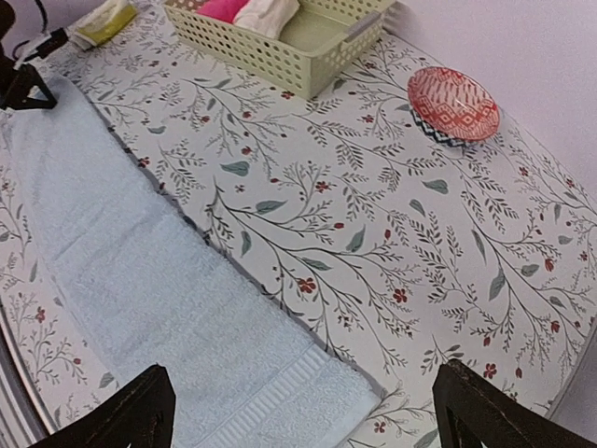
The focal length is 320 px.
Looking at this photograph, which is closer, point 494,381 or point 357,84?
point 494,381

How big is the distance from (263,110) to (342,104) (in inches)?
3.94

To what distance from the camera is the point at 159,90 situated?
0.401m

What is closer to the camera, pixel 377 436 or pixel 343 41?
pixel 377 436

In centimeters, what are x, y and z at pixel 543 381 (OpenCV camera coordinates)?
(26.5, 17.3, 24.5)

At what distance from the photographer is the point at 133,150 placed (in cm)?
35.9

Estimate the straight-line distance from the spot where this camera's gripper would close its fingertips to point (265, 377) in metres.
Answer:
0.192

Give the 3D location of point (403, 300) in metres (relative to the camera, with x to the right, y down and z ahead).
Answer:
(0.099, 0.075, 0.288)

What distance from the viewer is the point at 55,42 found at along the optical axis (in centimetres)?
32.4

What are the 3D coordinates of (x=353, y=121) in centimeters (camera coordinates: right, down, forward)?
(6.4, -12.1, 37.0)

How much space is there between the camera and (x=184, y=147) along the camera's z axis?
0.358 metres

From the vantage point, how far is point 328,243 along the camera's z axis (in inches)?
12.25

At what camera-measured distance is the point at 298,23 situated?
444mm

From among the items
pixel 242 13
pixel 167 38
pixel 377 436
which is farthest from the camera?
pixel 167 38

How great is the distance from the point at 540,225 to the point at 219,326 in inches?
15.15

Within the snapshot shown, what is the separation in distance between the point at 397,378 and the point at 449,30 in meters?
0.448

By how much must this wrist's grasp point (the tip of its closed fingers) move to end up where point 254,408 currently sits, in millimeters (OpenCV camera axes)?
(-43, 115, 157)

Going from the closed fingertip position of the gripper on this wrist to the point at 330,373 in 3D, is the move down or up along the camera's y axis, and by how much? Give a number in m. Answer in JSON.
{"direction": "down", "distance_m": 0.084}

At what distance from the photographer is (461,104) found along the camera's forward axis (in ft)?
1.135

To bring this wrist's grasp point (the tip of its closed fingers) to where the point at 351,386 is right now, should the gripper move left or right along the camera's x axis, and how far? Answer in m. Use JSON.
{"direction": "right", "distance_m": 0.045}

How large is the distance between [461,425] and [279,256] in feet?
0.797

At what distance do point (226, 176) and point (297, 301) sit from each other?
0.509 feet

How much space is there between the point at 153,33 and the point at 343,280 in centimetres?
53.0

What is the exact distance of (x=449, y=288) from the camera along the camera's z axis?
290 millimetres

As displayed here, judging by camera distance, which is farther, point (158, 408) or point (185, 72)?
point (185, 72)

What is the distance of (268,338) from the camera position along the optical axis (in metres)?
0.275

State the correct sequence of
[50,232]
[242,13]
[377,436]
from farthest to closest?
[242,13] → [50,232] → [377,436]
